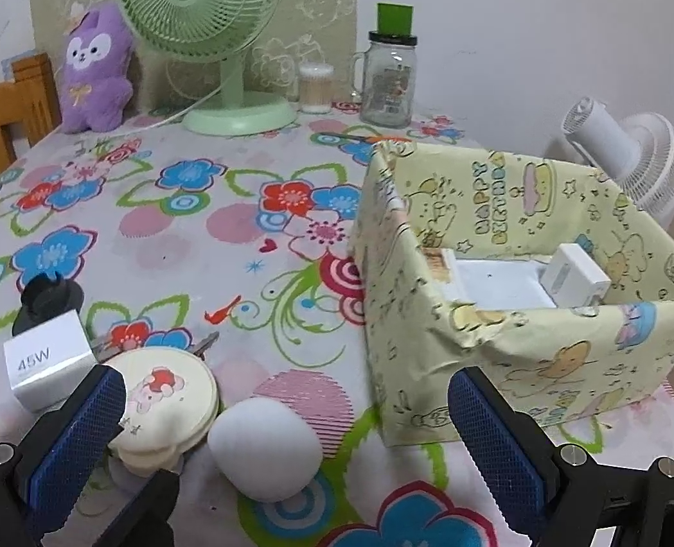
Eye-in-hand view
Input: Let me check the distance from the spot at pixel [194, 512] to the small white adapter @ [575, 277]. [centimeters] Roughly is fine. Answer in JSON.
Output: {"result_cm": 28}
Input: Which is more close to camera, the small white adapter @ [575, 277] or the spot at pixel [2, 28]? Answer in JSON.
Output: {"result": "small white adapter @ [575, 277]"}
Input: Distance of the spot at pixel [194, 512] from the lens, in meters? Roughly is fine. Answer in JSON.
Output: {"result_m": 0.15}
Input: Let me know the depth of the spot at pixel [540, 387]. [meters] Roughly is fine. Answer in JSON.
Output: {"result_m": 0.16}
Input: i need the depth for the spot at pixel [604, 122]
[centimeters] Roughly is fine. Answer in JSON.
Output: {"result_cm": 56}
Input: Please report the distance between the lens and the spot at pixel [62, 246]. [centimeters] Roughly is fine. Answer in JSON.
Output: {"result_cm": 29}
